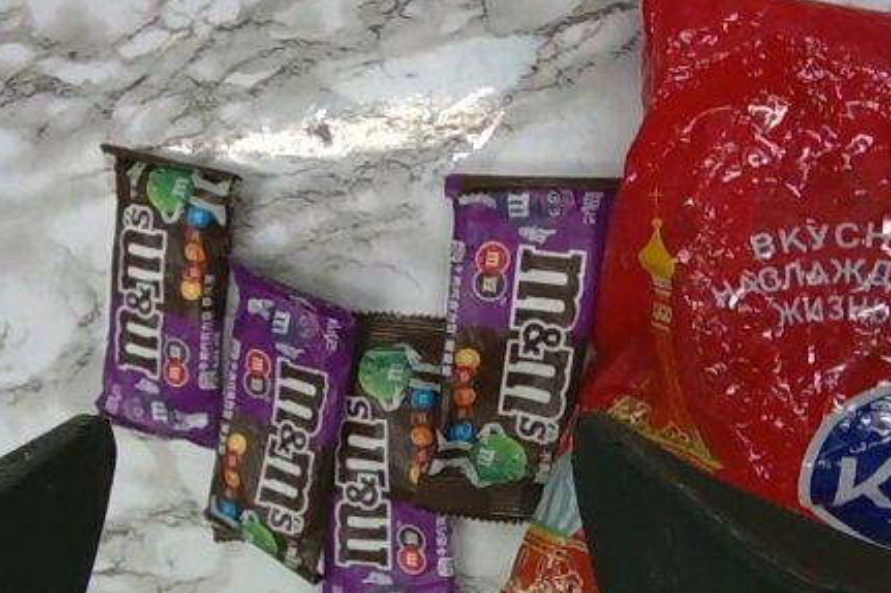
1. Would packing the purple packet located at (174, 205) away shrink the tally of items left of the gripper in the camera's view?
yes
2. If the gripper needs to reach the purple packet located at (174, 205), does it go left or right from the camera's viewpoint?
left
